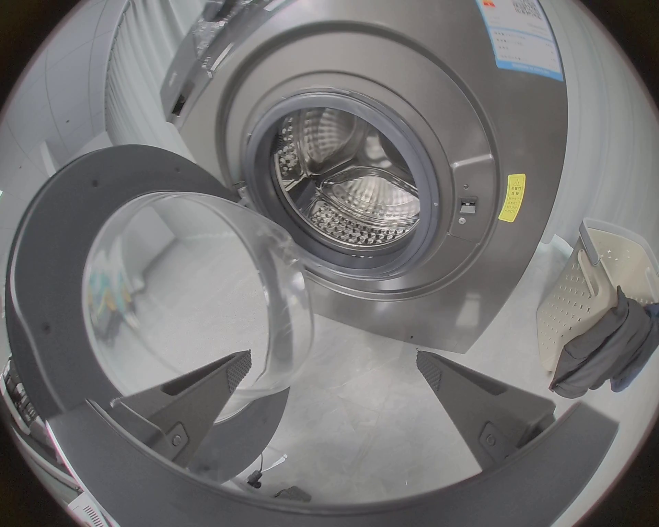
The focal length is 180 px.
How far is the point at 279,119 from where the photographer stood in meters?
0.18

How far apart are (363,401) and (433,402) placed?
7.59 inches

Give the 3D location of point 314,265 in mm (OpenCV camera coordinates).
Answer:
(-33, 4, 388)

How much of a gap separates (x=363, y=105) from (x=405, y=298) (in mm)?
306

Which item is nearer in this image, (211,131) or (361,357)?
(211,131)

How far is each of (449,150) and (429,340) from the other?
43.2cm

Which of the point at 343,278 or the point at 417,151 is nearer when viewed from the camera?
the point at 417,151

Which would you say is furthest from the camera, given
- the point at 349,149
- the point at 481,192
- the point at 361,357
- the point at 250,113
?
the point at 361,357

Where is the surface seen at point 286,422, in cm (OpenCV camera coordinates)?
(-13.7, 49.8, 43.5)

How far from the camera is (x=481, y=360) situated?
37.4 cm

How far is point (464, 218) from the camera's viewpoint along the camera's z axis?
0.17 meters

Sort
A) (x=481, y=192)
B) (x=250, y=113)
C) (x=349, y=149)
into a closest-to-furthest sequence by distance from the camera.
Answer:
1. (x=481, y=192)
2. (x=250, y=113)
3. (x=349, y=149)

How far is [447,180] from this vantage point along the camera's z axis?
15.4 centimetres

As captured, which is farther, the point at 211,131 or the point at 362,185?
the point at 362,185

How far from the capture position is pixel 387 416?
1.229ft

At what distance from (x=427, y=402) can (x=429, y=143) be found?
0.56m

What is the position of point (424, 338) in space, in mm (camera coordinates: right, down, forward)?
(242, 193, 406)

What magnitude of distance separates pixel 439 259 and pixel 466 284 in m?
0.06

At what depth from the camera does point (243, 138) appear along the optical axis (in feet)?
0.73

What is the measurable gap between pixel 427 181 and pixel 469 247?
0.10 m

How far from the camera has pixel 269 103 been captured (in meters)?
0.17

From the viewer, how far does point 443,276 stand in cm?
24.1

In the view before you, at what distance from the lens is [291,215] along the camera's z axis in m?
0.40
